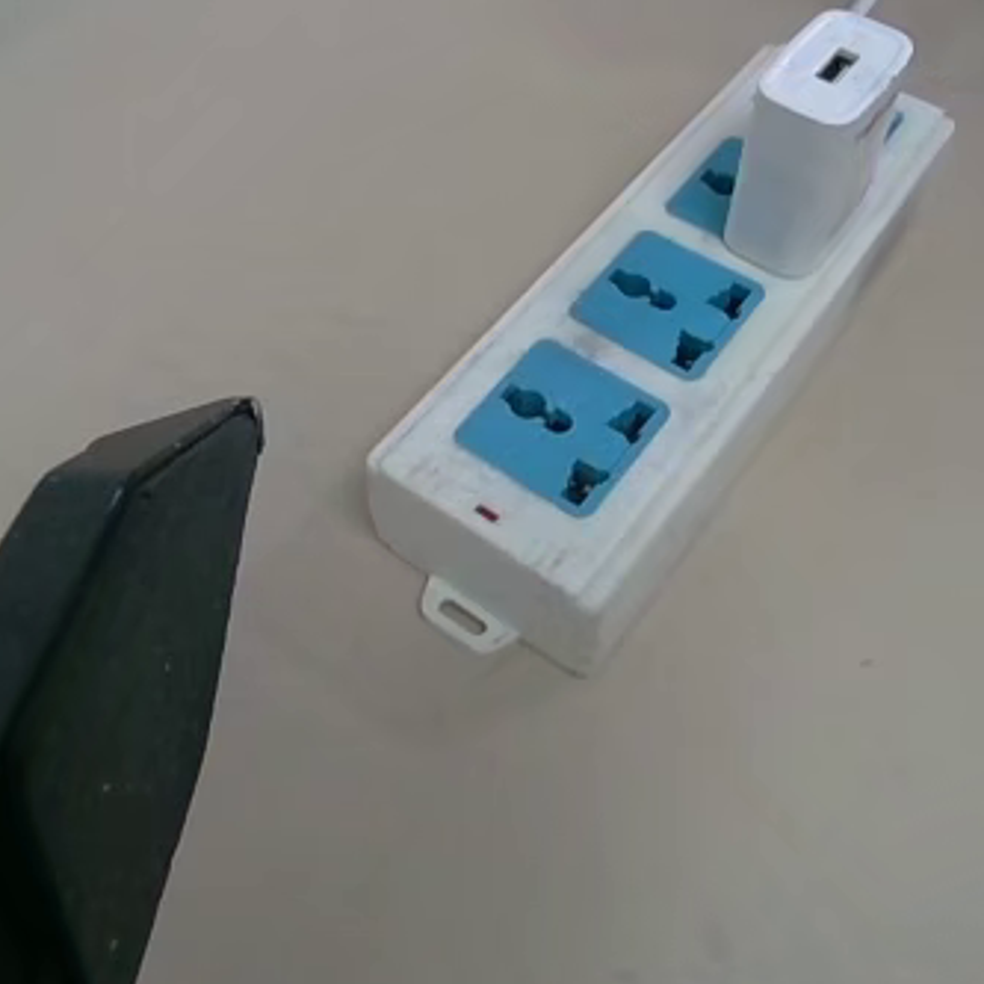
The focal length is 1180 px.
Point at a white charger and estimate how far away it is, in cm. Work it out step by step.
Pixel: (828, 90)
Edges: (769, 271), (853, 12)
Apparent size = √((853 − 769)² + (271 − 12)²) = 272 px
Physical size ≈ 5.7 cm
Distance = focal length × physical size / apparent size = 1180 × 5.7 / 272 = 24.7 cm
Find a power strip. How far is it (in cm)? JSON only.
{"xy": [551, 480], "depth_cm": 22.5}
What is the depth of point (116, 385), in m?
0.279
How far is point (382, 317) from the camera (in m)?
0.295
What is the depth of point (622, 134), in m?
0.338
